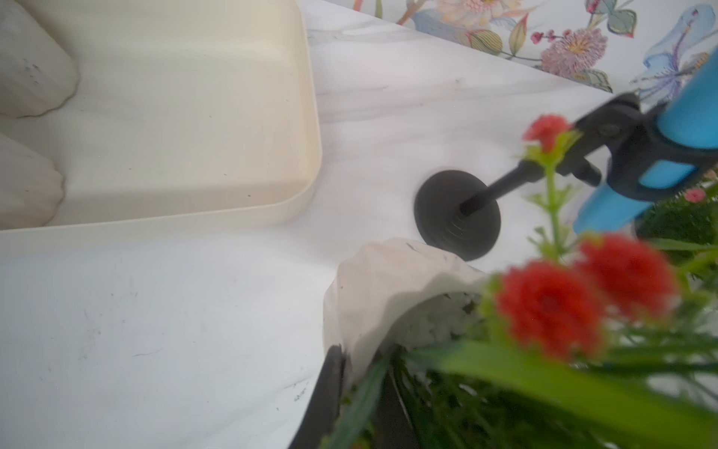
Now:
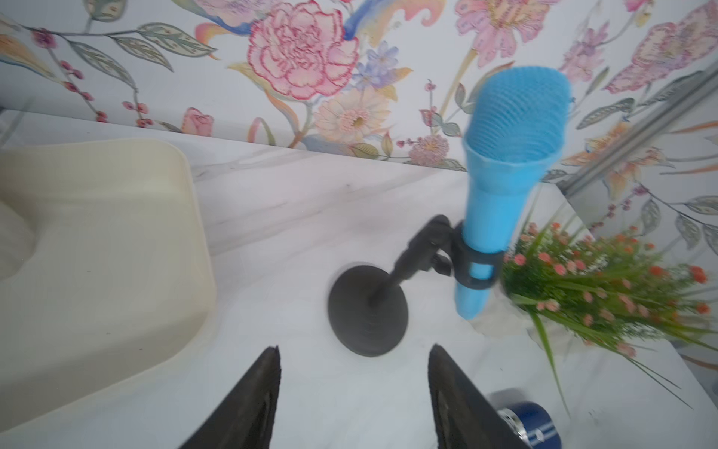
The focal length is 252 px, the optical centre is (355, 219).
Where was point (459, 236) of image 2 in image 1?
[653, 124]
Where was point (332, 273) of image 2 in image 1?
[424, 172]
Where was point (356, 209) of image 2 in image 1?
[462, 110]
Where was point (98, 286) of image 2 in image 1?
[218, 129]
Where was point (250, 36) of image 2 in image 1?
out of view
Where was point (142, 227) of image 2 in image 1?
[252, 82]
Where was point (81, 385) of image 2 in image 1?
[208, 205]
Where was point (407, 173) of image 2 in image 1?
[532, 80]
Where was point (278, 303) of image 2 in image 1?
[367, 185]
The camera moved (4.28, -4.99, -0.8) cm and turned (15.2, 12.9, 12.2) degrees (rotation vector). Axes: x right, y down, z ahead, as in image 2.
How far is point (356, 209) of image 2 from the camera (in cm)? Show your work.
In image 1: (462, 110)
Lens distortion: small, but non-square pixels can throw off triangulation
Depth ≈ 43.6 cm
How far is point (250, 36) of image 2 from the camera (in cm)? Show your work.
In image 1: out of view, so can't triangulate
Depth ≈ 34.7 cm
